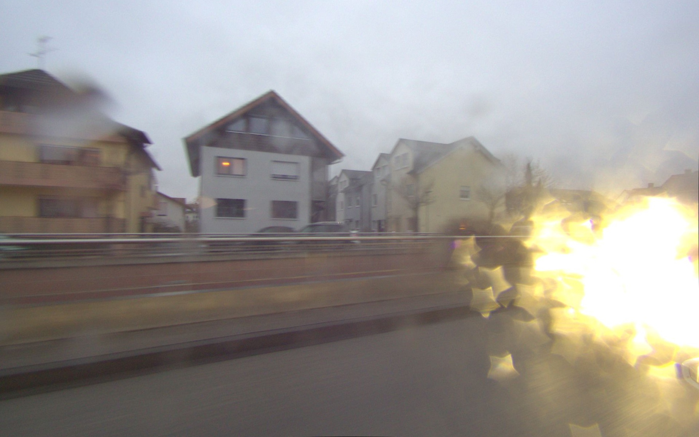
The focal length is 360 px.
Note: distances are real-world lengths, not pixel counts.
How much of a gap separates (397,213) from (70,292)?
2598 centimetres

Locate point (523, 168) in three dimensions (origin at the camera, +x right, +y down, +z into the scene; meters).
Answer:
(18.78, -5.53, 39.32)

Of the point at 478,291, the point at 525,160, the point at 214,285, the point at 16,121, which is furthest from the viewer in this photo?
the point at 525,160

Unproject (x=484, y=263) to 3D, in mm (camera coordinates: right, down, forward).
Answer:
(2828, 863, 7641)

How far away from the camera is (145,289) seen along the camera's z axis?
1155 centimetres

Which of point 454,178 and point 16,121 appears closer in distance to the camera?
point 16,121

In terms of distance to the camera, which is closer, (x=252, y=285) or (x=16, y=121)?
(x=252, y=285)

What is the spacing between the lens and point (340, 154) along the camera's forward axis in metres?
27.0

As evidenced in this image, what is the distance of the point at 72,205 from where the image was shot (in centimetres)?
2118

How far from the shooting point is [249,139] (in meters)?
24.7

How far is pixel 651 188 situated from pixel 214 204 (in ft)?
223

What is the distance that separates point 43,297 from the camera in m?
10.2

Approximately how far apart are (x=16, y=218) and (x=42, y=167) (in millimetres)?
2815

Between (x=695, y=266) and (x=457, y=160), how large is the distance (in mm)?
28105

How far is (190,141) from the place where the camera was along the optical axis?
23970 millimetres

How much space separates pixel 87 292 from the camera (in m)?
10.8

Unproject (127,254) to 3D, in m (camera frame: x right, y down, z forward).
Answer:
(-2.74, 0.39, 4.37)

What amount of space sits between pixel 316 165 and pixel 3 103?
1774 cm

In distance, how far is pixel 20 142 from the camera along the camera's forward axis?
65.1 feet

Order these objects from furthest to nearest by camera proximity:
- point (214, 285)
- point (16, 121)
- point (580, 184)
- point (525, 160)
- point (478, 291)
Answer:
point (525, 160)
point (580, 184)
point (16, 121)
point (214, 285)
point (478, 291)

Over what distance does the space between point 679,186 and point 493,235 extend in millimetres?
66864

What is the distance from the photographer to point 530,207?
38740mm

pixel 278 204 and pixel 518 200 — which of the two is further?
pixel 518 200
